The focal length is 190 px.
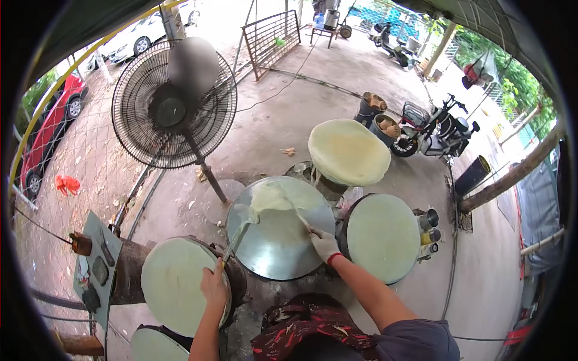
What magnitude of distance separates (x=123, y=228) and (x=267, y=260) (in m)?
1.77

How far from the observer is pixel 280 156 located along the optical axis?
5.755ft

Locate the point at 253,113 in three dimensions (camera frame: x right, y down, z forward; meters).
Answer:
(-0.438, -0.827, 2.042)

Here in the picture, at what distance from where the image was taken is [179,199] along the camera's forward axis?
4.739 feet

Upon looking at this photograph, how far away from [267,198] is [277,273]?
276 millimetres

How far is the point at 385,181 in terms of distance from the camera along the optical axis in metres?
1.83

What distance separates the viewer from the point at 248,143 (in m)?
1.82

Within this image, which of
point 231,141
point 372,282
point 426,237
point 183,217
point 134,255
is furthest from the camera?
point 231,141

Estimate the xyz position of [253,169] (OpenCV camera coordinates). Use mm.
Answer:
(-332, -122, 1653)

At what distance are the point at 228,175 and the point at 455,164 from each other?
3441 mm

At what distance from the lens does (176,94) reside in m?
0.49

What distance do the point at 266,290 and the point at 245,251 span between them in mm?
844

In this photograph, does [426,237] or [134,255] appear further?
[426,237]

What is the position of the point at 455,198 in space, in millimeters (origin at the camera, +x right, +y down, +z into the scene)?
(2424, 216, 1898)

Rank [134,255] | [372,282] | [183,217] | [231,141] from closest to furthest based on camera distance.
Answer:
[372,282], [134,255], [183,217], [231,141]

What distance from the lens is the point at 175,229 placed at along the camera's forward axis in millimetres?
1317

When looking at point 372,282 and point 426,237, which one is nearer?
point 372,282

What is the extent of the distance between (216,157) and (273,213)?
1316mm

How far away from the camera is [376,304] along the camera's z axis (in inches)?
12.89

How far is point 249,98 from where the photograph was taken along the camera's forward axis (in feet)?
7.32

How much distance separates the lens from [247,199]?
2.260 ft

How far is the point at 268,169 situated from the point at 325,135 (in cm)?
93.1
